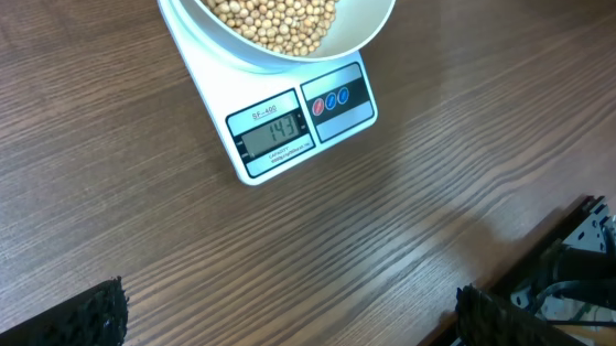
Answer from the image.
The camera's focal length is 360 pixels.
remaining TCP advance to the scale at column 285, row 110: 0.224 m
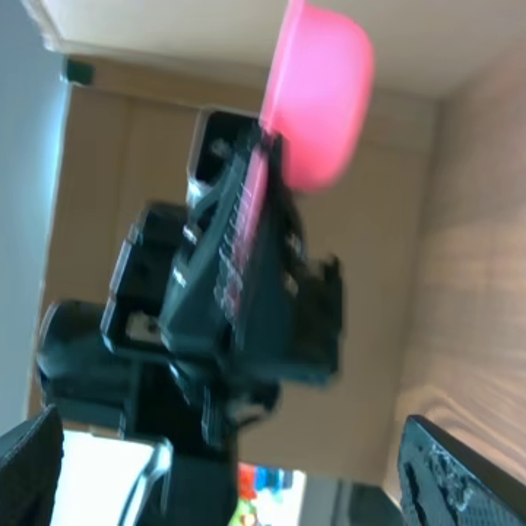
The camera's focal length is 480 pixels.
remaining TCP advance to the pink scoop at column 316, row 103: 0.096 m
